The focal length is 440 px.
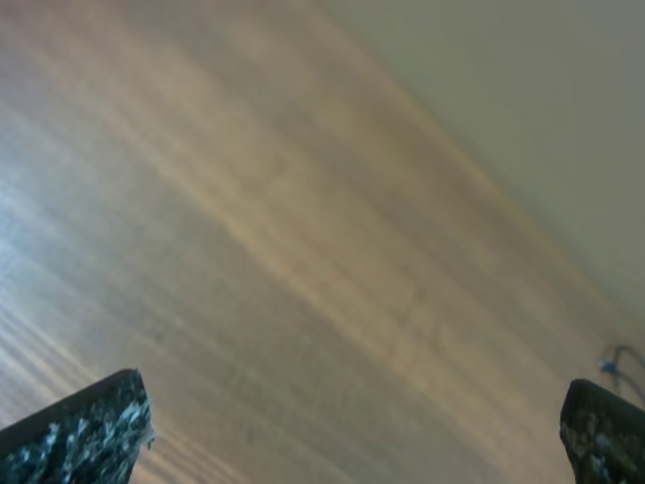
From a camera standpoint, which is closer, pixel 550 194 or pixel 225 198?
pixel 225 198

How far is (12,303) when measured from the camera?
0.740 feet

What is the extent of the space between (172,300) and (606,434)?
239 mm

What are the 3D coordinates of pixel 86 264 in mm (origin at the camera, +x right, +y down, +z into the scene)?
(-130, 12, 253)

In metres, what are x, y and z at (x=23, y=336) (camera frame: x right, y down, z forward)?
(-0.143, 0.046, 0.221)

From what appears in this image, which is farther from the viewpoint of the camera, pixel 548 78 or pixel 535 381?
pixel 548 78

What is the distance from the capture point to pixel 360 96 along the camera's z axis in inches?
19.83

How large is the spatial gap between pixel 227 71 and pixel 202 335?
0.803 ft

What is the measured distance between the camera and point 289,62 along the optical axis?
457 millimetres

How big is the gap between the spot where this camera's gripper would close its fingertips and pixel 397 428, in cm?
24.0

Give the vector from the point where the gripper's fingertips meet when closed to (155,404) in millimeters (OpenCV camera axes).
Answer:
(-95, 51, 141)

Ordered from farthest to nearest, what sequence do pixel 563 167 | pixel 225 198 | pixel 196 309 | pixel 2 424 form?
pixel 563 167, pixel 225 198, pixel 196 309, pixel 2 424

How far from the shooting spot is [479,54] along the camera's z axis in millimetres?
529

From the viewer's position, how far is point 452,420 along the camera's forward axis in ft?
1.111

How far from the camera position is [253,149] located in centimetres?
36.7

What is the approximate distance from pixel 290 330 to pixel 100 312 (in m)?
0.116

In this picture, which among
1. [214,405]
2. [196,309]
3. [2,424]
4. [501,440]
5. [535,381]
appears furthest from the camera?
[535,381]

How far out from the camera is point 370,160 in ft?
1.478

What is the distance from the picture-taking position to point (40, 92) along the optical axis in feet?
0.950

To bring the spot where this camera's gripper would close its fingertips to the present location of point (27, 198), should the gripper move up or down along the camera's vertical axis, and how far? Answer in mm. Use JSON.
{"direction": "up", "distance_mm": 58}

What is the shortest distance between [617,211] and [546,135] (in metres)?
0.149

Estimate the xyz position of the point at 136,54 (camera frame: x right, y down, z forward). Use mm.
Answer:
(-143, -145, 349)

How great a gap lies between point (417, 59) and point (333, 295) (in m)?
0.381

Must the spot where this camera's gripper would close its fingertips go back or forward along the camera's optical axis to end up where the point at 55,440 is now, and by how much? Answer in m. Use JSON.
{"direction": "back", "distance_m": 0.024}

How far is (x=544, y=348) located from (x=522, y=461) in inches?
5.69

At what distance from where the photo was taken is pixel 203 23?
41.2 cm
